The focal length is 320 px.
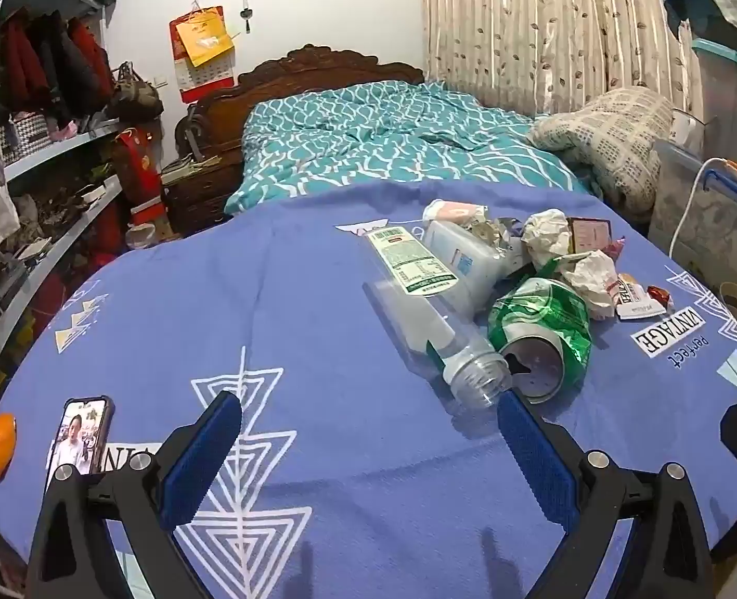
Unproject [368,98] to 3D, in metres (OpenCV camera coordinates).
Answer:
(-0.004, -1.277, 1.743)

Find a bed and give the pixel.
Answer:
(380,135)

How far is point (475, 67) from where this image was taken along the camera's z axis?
155.6 cm

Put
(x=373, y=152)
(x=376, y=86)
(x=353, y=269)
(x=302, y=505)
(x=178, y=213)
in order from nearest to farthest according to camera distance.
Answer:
(x=302, y=505)
(x=353, y=269)
(x=373, y=152)
(x=178, y=213)
(x=376, y=86)

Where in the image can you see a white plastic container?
(464, 265)

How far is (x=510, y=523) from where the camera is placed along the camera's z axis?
0.142 meters

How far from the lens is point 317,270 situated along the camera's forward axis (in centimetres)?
38.5

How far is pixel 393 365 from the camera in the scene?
255 millimetres

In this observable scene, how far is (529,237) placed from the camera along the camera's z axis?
28.3cm

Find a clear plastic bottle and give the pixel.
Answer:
(422, 317)

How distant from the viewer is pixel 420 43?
183.7 cm

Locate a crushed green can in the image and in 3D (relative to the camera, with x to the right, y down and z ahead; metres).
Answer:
[542,332], at (0.118, 0.022, 0.194)

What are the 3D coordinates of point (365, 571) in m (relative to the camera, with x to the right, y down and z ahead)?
(-0.002, 0.151, 0.131)

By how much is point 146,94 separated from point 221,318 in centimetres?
194.4

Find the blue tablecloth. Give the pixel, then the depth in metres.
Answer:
(328, 322), 0.305 metres

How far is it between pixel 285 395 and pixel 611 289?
1.036 ft

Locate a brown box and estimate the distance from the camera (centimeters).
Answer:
[591,233], 31.5 centimeters

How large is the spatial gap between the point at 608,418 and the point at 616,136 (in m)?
0.737

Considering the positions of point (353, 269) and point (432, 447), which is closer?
point (432, 447)

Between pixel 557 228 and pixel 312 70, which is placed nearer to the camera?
pixel 557 228

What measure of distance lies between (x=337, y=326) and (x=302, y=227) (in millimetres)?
252

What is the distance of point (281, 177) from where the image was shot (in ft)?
2.442

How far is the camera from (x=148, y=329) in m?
0.312
